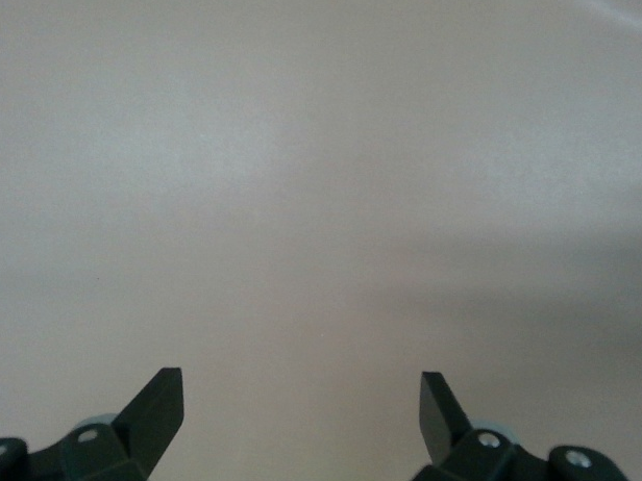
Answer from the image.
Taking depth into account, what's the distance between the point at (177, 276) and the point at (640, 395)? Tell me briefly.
Just about 0.74 meters.
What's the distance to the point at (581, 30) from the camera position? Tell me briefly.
Approximately 0.56 meters.
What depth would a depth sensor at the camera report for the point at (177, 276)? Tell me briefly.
I'd say 0.62 meters.
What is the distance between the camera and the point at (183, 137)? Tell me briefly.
Its depth is about 0.59 meters.
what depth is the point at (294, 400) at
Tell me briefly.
That's 0.64 meters.
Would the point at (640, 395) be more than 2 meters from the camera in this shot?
no
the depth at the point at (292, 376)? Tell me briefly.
I'd say 0.63 meters.
